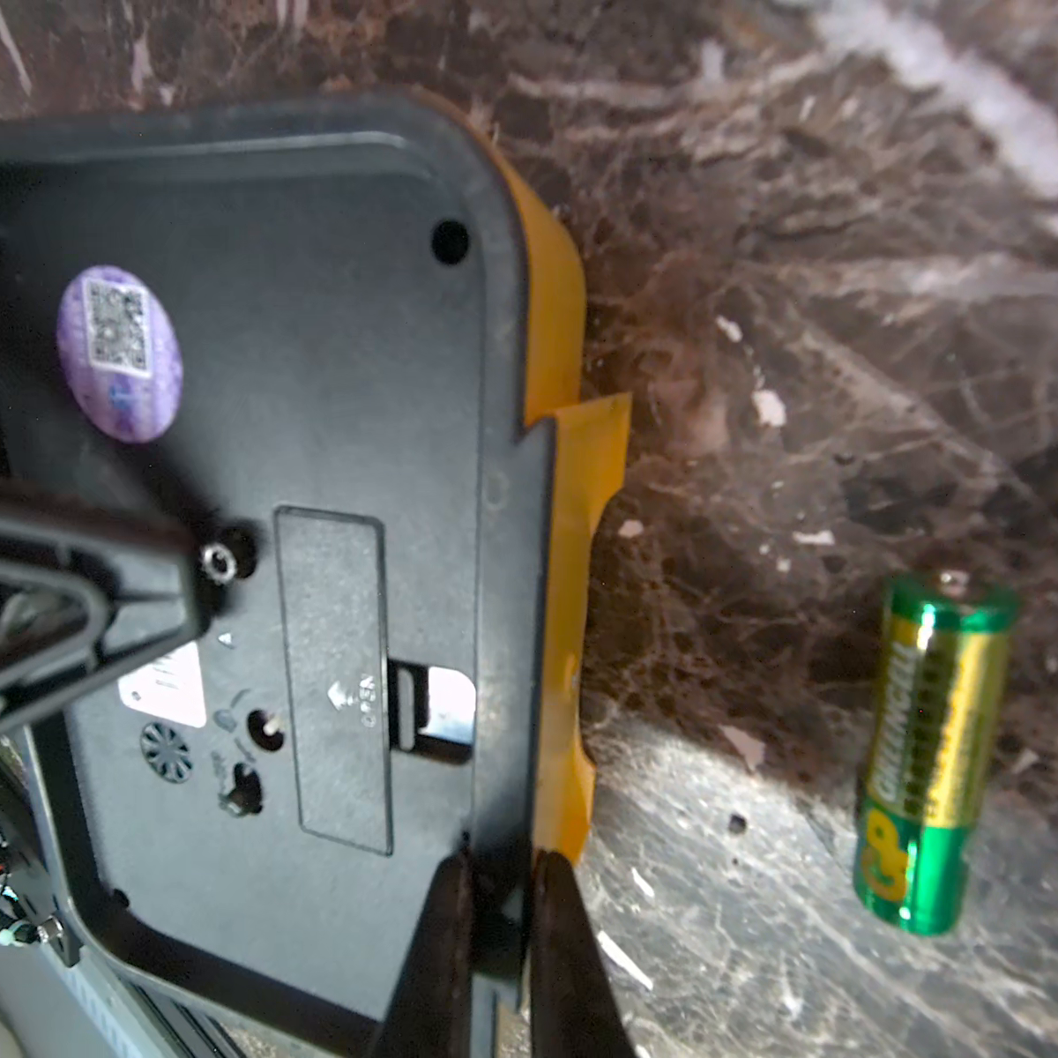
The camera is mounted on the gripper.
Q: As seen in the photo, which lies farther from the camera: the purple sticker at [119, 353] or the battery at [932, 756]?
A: The purple sticker
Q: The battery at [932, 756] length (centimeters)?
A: Approx. 4.6 cm
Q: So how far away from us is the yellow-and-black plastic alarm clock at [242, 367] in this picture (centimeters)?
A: Approx. 9.3 cm
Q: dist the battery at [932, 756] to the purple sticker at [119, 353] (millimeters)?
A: Approx. 135 mm
